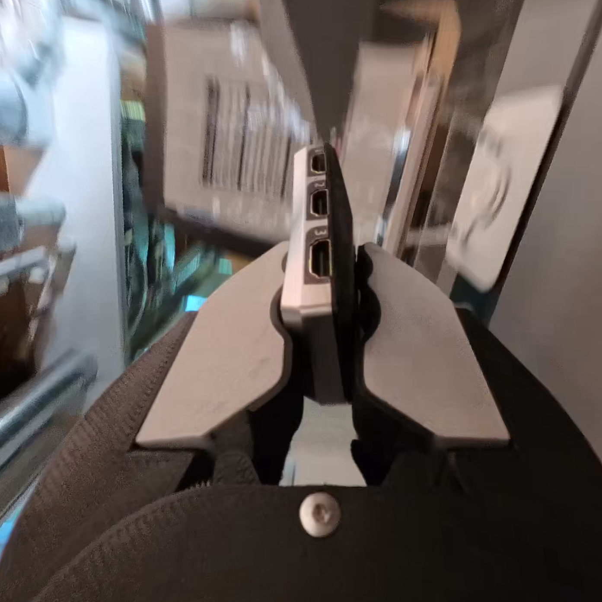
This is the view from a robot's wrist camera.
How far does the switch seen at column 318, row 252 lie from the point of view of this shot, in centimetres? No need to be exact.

9 centimetres.

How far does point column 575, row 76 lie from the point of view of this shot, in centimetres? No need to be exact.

29 centimetres.

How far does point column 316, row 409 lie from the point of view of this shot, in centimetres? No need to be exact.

334 centimetres.

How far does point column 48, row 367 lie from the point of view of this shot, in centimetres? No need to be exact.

308 centimetres.

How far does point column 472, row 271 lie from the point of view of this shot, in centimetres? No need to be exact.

44 centimetres.

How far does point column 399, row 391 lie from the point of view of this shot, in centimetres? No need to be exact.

7 centimetres.

